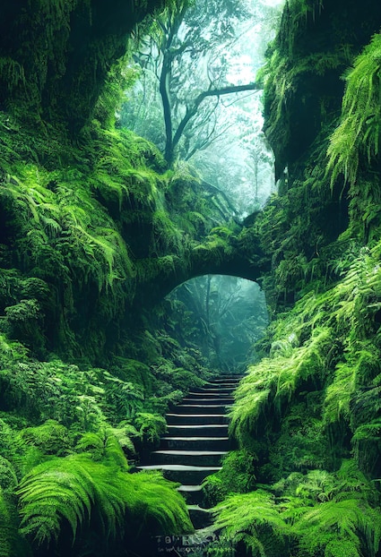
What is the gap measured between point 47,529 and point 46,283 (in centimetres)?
384

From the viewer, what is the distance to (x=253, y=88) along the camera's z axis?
16096 mm

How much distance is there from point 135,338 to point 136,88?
12692 millimetres

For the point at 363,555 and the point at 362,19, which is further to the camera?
the point at 362,19

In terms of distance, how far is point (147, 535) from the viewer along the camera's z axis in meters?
4.01

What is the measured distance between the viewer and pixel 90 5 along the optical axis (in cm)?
862

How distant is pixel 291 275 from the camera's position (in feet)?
30.3

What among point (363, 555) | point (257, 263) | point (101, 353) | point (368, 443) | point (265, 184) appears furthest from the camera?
point (265, 184)

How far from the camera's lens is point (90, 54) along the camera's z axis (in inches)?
361

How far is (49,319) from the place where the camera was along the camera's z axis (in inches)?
258

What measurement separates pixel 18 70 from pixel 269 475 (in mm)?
7593

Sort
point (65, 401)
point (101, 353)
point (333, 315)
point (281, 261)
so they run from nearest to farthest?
point (65, 401), point (333, 315), point (101, 353), point (281, 261)

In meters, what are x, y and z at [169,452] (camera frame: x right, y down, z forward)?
(-0.29, 2.49, 6.37)

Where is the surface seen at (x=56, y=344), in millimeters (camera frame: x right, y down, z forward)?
(-2026, 993, 6717)

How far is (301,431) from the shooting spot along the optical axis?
539 cm

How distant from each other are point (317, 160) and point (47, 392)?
6.88m

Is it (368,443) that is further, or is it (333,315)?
(333,315)

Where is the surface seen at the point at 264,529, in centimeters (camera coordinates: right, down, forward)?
(61, 210, 373)

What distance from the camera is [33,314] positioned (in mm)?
5951

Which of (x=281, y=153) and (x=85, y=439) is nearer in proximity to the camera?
(x=85, y=439)

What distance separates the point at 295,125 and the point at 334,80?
1.20m

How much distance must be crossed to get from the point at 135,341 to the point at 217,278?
1817 cm

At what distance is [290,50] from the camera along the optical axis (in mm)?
9588
